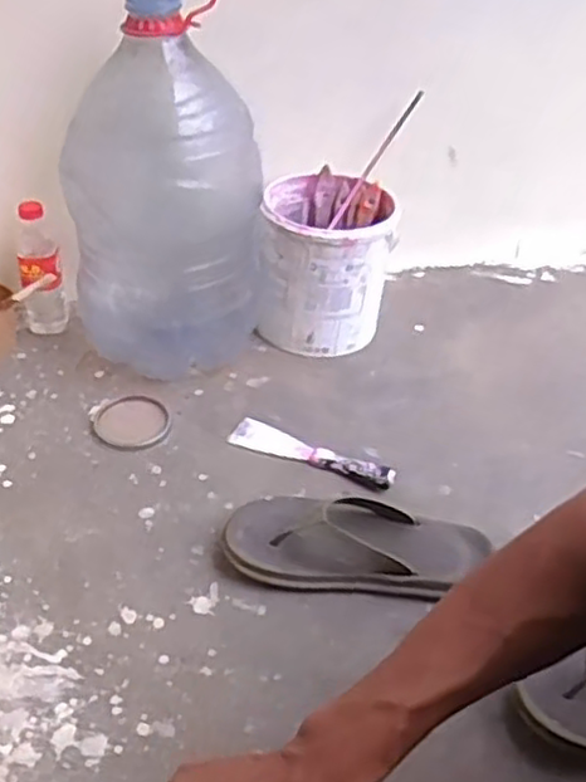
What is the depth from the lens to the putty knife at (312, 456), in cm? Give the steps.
Opposite edges: (234, 429), (395, 480)
Physical size parallel to the image plane ≈ 20.3 cm
Size in the image = √((395 - 234)² + (480 - 429)²) = 169 px
Focal length ≈ 820 px
Depth = focal length × physical size / size in the image = 820 × 20.3 / 169 = 98.5 cm
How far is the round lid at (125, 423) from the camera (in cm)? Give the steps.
Opposite edges: (90, 422), (171, 422)
Physical size parallel to the image plane ≈ 10.2 cm
Size in the image = 171 - 90 = 81 px
Depth = focal length × physical size / size in the image = 820 × 10.2 / 81 = 103.3 cm
